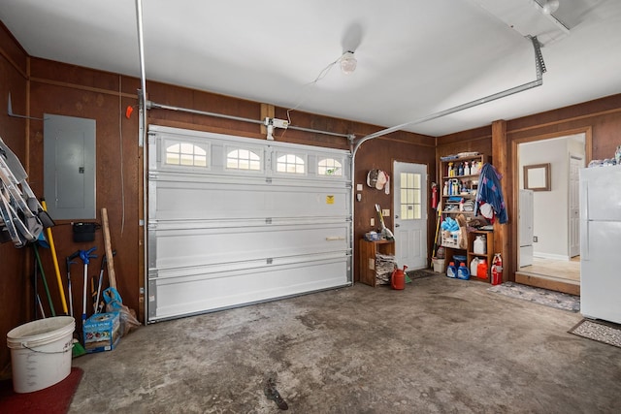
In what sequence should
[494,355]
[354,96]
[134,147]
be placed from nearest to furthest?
[494,355]
[134,147]
[354,96]

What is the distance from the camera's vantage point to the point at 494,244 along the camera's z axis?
486cm

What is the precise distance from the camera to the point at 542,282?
175 inches

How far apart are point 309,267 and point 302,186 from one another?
1236 millimetres

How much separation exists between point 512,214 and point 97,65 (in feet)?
20.2

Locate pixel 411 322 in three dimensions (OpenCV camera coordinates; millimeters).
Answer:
(1169, 1332, 3258)

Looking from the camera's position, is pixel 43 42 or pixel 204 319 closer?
pixel 43 42

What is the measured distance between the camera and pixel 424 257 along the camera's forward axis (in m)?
5.84

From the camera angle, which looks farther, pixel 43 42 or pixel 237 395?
pixel 43 42

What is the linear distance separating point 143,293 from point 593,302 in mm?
5152

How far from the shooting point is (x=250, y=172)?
384 cm

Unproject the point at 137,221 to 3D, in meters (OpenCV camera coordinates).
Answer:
(-1.98, 0.17, 3.23)

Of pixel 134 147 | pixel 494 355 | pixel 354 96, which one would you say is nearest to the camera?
pixel 494 355

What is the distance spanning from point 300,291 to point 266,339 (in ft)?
4.63

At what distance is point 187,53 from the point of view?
2.73 m

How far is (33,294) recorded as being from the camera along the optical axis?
109 inches

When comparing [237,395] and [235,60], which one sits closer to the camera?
[237,395]

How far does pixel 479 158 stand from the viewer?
5238 mm

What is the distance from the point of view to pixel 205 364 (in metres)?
2.43

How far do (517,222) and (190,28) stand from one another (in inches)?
213

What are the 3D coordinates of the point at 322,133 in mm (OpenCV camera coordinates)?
(194, -1180, 4520)

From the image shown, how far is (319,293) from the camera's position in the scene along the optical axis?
435 cm

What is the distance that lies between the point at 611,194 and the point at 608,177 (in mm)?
186
